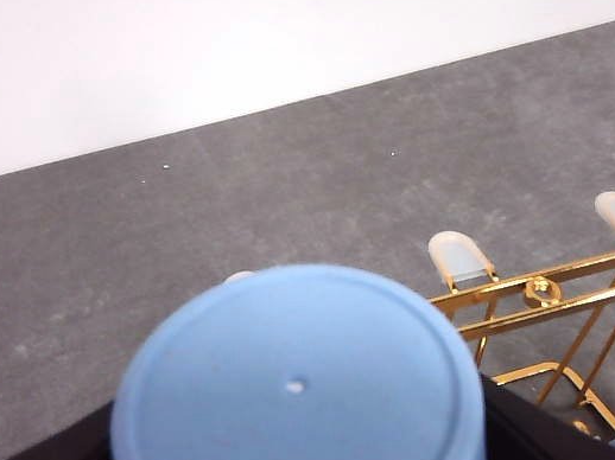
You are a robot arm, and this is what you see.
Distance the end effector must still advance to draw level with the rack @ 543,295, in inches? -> In the pointing direction, the distance still to close between the jaws and the rack @ 543,295 is 1.6 inches.
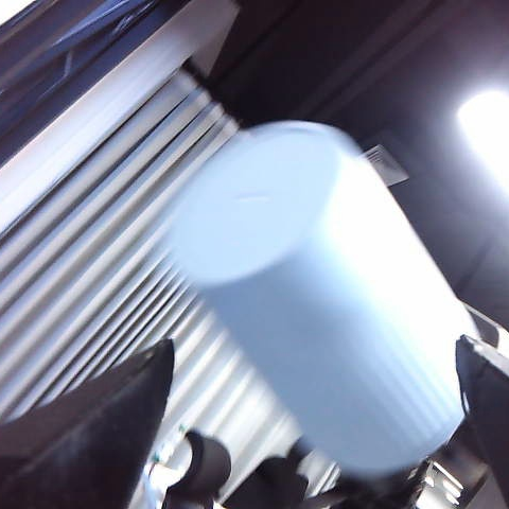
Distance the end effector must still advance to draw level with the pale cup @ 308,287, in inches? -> In the pointing direction, the distance still to close between the jaws and the pale cup @ 308,287 is 0.8 inches.
